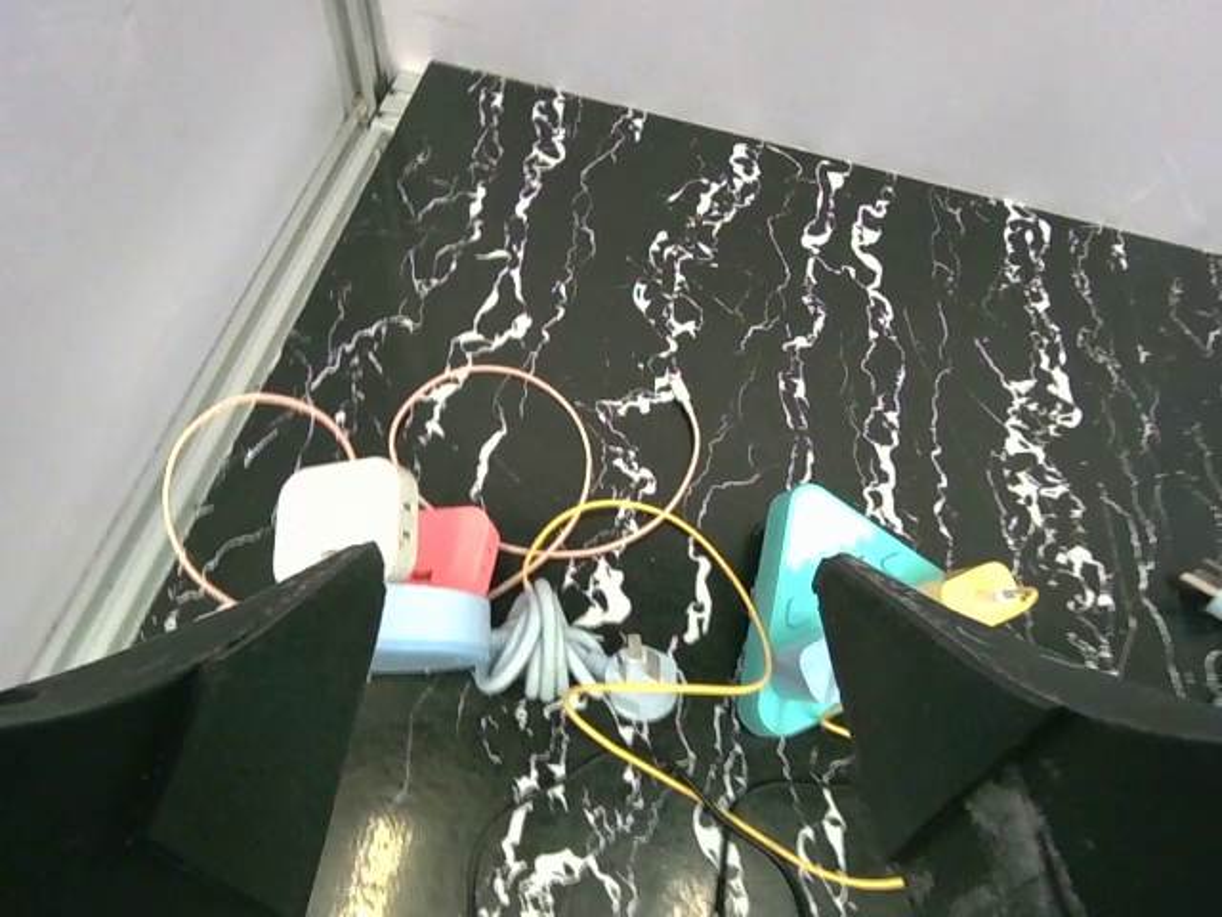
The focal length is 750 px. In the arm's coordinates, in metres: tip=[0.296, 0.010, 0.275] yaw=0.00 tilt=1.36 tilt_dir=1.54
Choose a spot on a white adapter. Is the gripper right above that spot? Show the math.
White adapter: pixel (344, 522)
Going straight down, the gripper lands at: (549, 744)
Error right in the image: about -0.097 m
Error up in the image: about 0.077 m
Image right, in the arm's axes = (cos(yaw), sin(yaw)) = (cos(0.00), sin(0.00)) = (1.000, 0.000)
Image up, in the arm's axes = (-sin(yaw), cos(yaw)) = (0.000, 1.000)
Move = error right * image right + error up * image up = -0.097 * (1.000, 0.000) + 0.077 * (0.000, 1.000) = (-0.097, 0.077) m
New position = tip + move = (0.296, 0.010) + (-0.097, 0.077) = (0.199, 0.087) m
Distance to move = sqrt((-0.097)^2 + 0.077^2) = 0.124 m
Lined up (within 0.02 m)? 0.124 >= 0.02, so no
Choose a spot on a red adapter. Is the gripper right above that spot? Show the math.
Red adapter: pixel (449, 551)
Going straight down, the gripper lands at: (549, 744)
Error right in the image: about -0.057 m
Error up in the image: about 0.089 m
Image right, in the arm's axes = (cos(yaw), sin(yaw)) = (cos(0.00), sin(0.00)) = (1.000, 0.000)
Image up, in the arm's axes = (-sin(yaw), cos(yaw)) = (0.000, 1.000)
Move = error right * image right + error up * image up = -0.057 * (1.000, 0.000) + 0.089 * (0.000, 1.000) = (-0.057, 0.089) m
New position = tip + move = (0.296, 0.010) + (-0.057, 0.089) = (0.239, 0.099) m
Distance to move = sqrt((-0.057)^2 + 0.089^2) = 0.106 m
Lined up (within 0.02 m)? 0.106 >= 0.02, so no
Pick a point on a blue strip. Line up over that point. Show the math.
Blue strip: pixel (430, 621)
Going straight down, the gripper lands at: (549, 744)
Error right in the image: about -0.055 m
Error up in the image: about 0.035 m
Image right, in the arm's axes = (cos(yaw), sin(yaw)) = (cos(0.00), sin(0.00)) = (1.000, 0.000)
Image up, in the arm's axes = (-sin(yaw), cos(yaw)) = (0.000, 1.000)
Move = error right * image right + error up * image up = -0.055 * (1.000, 0.000) + 0.035 * (0.000, 1.000) = (-0.055, 0.035) m
New position = tip + move = (0.296, 0.010) + (-0.055, 0.035) = (0.241, 0.045) m
Distance to move = sqrt((-0.055)^2 + 0.035^2) = 0.065 m
Already lined up (within 0.02 m)? 0.065 >= 0.02, so no
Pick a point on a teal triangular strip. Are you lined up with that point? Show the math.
Teal triangular strip: pixel (787, 597)
Going straight down, the gripper lands at: (549, 744)
Error right in the image: about 0.120 m
Error up in the image: about 0.070 m
Image right, in the arm's axes = (cos(yaw), sin(yaw)) = (cos(0.00), sin(0.00)) = (1.000, 0.000)
Image up, in the arm's axes = (-sin(yaw), cos(yaw)) = (0.000, 1.000)
Move = error right * image right + error up * image up = 0.120 * (1.000, 0.000) + 0.070 * (0.000, 1.000) = (0.120, 0.070) m
New position = tip + move = (0.296, 0.010) + (0.120, 0.070) = (0.416, 0.080) m
Distance to move = sqrt(0.120^2 + 0.070^2) = 0.139 m
Lined up (within 0.02 m)? 0.139 >= 0.02, so no
